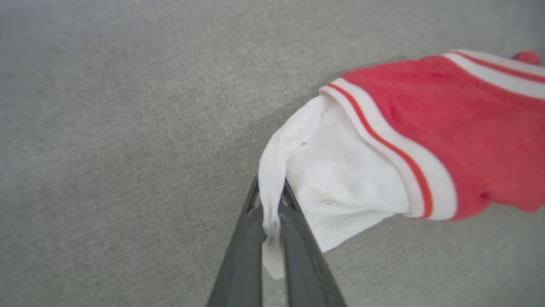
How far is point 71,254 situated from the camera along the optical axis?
0.379ft

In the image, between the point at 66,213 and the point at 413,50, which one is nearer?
the point at 66,213

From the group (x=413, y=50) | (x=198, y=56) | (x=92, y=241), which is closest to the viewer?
(x=92, y=241)

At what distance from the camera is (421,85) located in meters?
0.154

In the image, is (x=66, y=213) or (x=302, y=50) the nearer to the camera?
(x=66, y=213)

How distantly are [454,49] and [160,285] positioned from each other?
29.6 cm

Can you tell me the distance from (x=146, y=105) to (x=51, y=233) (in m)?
0.092

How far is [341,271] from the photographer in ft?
0.442

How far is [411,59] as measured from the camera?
0.174m

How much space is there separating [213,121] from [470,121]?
185 millimetres

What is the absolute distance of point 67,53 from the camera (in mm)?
134

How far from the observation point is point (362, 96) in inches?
5.66

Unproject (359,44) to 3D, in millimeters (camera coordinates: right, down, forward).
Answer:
(72, -83, 167)

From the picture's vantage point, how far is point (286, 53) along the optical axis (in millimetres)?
156

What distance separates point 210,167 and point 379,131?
0.370 ft

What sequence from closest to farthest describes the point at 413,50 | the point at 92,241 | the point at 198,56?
1. the point at 92,241
2. the point at 198,56
3. the point at 413,50

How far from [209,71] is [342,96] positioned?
0.302 feet

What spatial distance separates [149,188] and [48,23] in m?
0.136

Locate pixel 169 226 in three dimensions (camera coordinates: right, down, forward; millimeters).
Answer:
(-61, 47, 125)

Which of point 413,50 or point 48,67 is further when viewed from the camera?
point 413,50

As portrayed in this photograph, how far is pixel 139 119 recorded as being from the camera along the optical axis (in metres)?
0.133

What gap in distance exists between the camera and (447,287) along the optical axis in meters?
0.146

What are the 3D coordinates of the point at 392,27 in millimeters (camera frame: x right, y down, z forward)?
(105, -103, 177)
